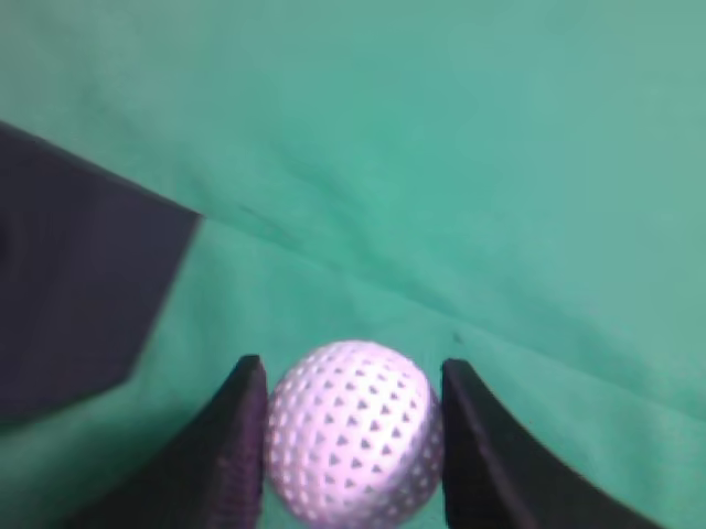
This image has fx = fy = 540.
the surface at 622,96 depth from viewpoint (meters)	0.237
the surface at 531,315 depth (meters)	0.233
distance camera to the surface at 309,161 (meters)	0.244
